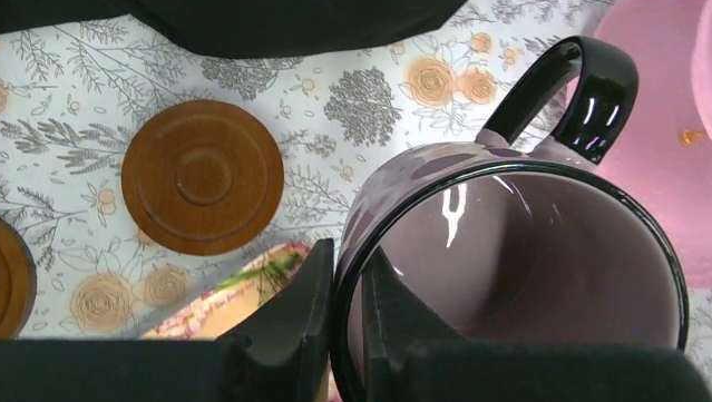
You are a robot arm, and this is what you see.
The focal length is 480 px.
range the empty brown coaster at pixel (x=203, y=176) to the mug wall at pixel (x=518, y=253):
23.8 cm
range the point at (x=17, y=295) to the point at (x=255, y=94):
20.4 cm
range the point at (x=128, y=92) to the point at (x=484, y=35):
28.1 cm
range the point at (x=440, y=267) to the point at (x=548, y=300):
3.6 cm
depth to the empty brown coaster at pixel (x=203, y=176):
33.4 cm
